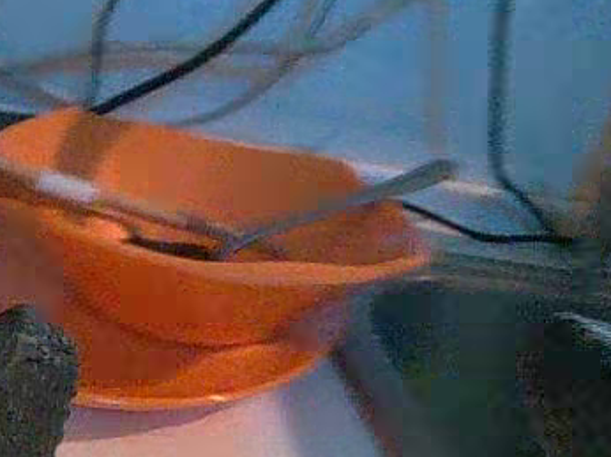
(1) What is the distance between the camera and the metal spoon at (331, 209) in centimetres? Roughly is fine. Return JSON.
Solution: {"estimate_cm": 34}
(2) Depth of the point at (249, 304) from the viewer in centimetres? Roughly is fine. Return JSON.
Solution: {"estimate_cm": 25}
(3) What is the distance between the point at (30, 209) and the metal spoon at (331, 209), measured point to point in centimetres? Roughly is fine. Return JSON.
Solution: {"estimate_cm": 15}
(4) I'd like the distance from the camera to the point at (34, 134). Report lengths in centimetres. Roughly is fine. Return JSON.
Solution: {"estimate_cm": 32}
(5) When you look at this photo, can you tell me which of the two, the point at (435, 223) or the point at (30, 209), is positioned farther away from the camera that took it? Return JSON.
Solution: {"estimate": "point at (435, 223)"}
